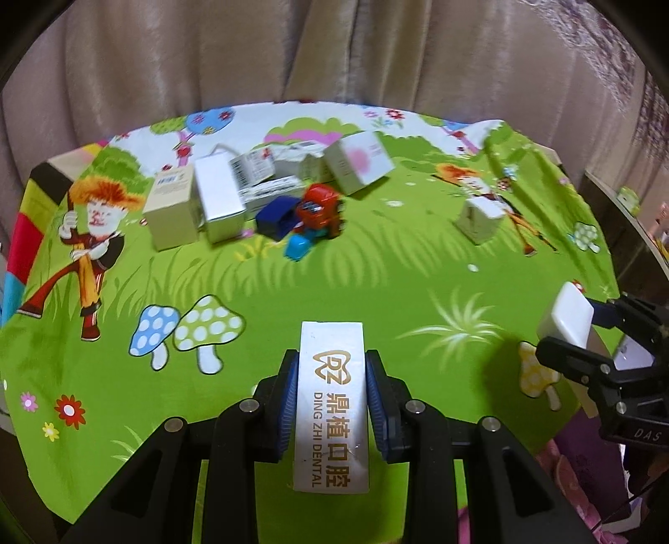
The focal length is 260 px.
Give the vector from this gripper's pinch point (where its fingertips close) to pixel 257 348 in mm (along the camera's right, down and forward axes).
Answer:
(-51, 7, 40)

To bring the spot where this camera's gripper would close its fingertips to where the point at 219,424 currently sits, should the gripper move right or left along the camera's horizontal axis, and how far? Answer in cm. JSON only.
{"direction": "left", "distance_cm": 3.4}

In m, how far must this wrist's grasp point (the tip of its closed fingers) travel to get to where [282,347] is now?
0.05

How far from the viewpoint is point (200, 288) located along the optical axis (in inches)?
7.88

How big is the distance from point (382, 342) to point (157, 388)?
0.548ft

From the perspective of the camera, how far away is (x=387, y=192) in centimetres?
32.0

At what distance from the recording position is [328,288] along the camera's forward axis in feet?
0.69

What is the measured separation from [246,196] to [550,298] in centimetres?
36.8

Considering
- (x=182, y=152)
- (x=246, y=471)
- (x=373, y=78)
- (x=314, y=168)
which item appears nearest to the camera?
(x=246, y=471)

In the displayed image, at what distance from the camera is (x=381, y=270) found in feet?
0.75

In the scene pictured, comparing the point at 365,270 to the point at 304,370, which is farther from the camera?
the point at 365,270

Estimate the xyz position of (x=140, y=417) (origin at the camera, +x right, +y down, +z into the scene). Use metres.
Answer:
(-0.131, 0.089, 0.125)

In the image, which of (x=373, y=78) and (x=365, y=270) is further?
(x=373, y=78)

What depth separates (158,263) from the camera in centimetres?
21.4

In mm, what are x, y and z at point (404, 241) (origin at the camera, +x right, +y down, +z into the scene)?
(76, -48, 255)

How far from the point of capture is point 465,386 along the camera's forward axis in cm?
16.1

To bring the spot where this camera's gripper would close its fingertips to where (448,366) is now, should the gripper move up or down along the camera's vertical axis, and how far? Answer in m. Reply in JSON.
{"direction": "down", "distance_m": 0.023}

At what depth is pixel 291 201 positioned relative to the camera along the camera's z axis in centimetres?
24.7

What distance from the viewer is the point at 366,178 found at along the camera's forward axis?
28.2cm

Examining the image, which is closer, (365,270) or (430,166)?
(365,270)

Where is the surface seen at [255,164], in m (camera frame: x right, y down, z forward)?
(-0.086, -0.143, 0.262)

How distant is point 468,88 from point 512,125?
0.589 feet

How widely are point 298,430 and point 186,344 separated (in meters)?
0.12

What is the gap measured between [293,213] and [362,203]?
94 millimetres

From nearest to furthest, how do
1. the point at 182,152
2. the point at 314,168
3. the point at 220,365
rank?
the point at 220,365
the point at 314,168
the point at 182,152

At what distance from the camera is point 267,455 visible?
6.4 centimetres

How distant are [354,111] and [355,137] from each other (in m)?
0.27
